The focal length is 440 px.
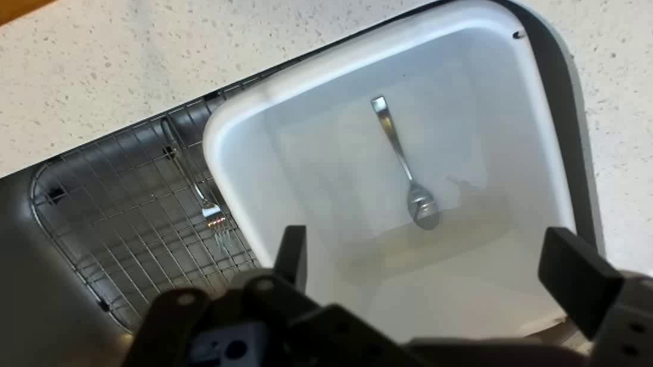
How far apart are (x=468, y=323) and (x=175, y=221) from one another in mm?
436

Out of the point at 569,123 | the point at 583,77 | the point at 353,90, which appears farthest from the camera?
the point at 353,90

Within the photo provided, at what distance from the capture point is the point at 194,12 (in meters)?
0.325

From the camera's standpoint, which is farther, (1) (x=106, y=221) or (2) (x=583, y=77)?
(1) (x=106, y=221)

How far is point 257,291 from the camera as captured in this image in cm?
11.2

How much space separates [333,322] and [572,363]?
0.051 metres

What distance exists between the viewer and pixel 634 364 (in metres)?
0.079

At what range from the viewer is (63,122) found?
14.10 inches

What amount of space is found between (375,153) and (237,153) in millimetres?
212

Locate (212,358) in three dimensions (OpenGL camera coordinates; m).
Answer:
(-0.029, -0.045, -0.111)

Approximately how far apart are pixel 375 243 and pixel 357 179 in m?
0.106

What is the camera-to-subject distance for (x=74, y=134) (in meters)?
0.362

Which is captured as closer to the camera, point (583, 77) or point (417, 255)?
point (583, 77)

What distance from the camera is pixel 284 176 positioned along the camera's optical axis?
1.920ft

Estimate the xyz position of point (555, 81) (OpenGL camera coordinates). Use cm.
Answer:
(19.8, 8.8, -37.3)

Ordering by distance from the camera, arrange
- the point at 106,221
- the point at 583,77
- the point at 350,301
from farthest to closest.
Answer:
the point at 106,221
the point at 350,301
the point at 583,77

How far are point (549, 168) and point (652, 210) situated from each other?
9.4 centimetres

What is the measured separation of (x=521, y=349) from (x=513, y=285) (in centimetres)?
48.8

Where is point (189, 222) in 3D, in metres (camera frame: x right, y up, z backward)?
(-0.205, -0.058, -0.660)

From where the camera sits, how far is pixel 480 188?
598 mm

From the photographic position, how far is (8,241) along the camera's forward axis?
62.2cm

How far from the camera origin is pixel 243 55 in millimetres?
335

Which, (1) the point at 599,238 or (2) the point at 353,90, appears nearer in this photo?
(1) the point at 599,238
